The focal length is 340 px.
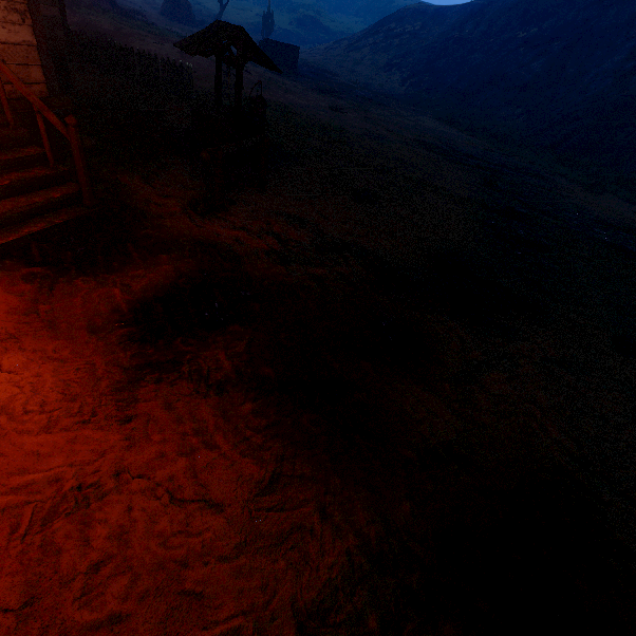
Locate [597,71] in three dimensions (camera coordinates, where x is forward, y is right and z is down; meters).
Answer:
(23.72, 19.27, -17.01)

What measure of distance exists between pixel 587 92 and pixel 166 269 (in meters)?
30.6

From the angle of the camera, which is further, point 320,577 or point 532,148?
point 532,148

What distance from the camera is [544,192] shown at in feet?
38.0

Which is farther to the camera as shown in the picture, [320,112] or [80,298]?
[320,112]

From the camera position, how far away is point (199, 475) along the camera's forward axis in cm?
228

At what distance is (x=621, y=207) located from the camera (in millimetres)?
12600

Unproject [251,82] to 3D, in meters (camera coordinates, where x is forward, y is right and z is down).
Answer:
(17.45, -3.40, -12.02)

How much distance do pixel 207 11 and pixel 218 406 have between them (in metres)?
63.9

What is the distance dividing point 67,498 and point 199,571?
3.00ft

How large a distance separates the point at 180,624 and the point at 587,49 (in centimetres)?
3852

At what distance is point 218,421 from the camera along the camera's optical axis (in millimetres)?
2591

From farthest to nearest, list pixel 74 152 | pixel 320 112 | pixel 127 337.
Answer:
pixel 320 112 > pixel 74 152 > pixel 127 337

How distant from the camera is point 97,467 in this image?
218 cm

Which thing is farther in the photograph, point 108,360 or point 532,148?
point 532,148

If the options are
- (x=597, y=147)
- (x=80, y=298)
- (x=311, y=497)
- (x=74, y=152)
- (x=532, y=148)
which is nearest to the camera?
(x=311, y=497)

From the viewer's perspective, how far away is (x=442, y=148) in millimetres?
14679

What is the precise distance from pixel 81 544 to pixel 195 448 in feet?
2.55

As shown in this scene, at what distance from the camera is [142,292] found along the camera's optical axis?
360 centimetres

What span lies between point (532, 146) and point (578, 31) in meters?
16.1

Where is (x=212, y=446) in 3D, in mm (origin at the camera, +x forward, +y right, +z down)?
(2460, -774, 944)

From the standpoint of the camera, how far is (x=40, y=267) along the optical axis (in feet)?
11.6

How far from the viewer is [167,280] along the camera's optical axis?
3.82 meters
